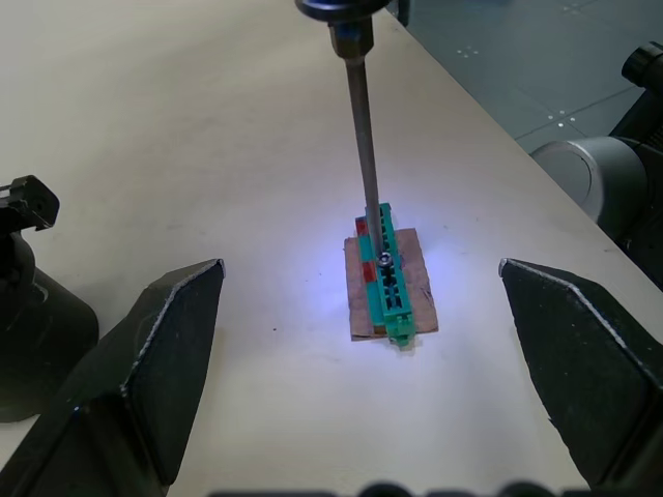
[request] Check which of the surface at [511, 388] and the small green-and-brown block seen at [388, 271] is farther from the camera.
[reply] The small green-and-brown block seen at [388, 271].
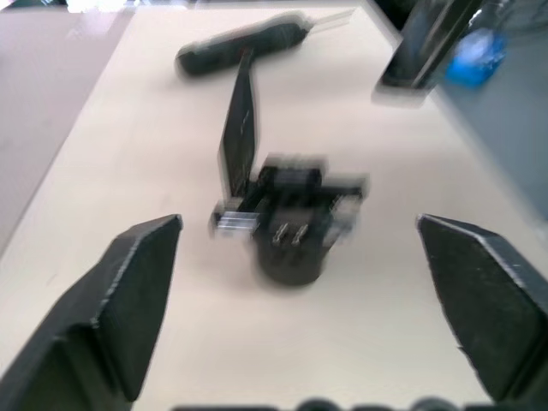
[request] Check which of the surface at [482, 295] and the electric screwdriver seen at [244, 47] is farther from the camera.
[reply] The electric screwdriver seen at [244, 47].
